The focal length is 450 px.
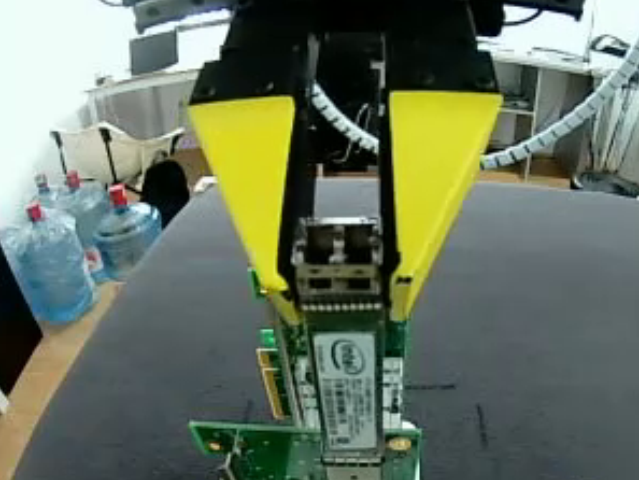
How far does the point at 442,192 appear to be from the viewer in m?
0.109

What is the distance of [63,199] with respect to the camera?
1.761m

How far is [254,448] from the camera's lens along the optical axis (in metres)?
0.119

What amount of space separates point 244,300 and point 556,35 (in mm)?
2774

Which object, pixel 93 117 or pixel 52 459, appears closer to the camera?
pixel 52 459

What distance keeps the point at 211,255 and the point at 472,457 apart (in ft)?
1.130

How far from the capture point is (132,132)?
295.2cm

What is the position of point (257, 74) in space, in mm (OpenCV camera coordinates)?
(-20, -50, 130)

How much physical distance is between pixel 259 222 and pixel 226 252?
384 mm

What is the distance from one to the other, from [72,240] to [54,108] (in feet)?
3.457

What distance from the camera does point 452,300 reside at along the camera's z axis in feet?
1.275

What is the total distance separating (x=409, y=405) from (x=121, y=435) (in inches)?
8.41

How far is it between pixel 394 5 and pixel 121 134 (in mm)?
1962

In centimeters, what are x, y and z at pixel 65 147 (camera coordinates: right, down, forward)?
(-123.2, -49.7, 192.4)

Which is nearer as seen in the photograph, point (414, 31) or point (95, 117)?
point (414, 31)

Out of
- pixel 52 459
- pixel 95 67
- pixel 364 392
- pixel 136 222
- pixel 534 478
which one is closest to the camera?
pixel 364 392

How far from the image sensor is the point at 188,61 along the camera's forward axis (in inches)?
100.71

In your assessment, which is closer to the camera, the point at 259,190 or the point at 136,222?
the point at 259,190

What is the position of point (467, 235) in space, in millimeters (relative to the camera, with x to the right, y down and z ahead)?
(164, -8, 486)

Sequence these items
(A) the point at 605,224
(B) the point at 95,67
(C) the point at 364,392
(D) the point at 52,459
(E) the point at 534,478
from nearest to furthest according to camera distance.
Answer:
(C) the point at 364,392
(E) the point at 534,478
(D) the point at 52,459
(A) the point at 605,224
(B) the point at 95,67

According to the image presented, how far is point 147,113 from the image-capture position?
3079 mm

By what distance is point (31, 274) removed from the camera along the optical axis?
5.030 ft

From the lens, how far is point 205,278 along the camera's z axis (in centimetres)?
45.0
